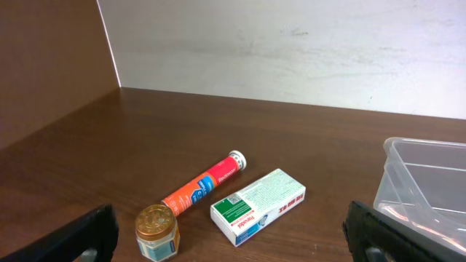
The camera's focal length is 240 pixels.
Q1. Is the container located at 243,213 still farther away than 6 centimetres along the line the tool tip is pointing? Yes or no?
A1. Yes.

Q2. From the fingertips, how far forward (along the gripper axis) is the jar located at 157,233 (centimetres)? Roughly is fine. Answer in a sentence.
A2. The remaining forward travel before the fingers are even with the jar located at 157,233 is 9 centimetres.

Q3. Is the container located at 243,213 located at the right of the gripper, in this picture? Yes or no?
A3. Yes.

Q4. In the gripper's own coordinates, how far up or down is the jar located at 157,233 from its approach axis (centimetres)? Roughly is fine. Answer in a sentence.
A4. The up/down offset of the jar located at 157,233 from the tool axis, in the tool frame, is 12 centimetres down.

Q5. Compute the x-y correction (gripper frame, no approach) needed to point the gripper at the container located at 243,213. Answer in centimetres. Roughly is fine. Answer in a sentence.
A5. To center the container located at 243,213 on the tool axis, the gripper moves 1 centimetre right and 13 centimetres down.

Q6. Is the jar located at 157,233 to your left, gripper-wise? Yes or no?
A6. Yes.

